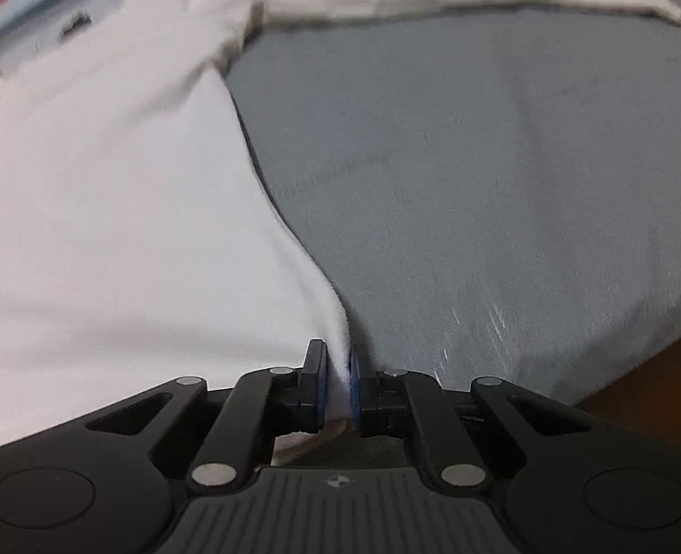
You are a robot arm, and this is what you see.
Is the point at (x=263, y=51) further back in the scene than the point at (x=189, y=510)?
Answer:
yes
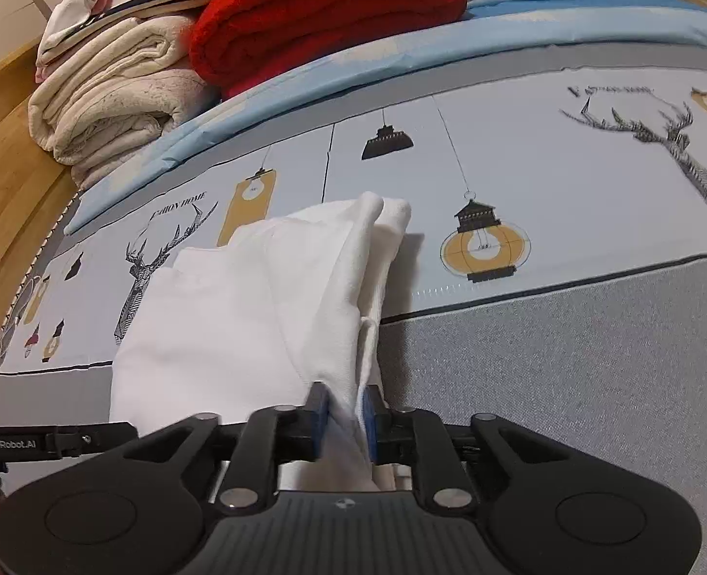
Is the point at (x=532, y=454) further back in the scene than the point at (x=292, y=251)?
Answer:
no
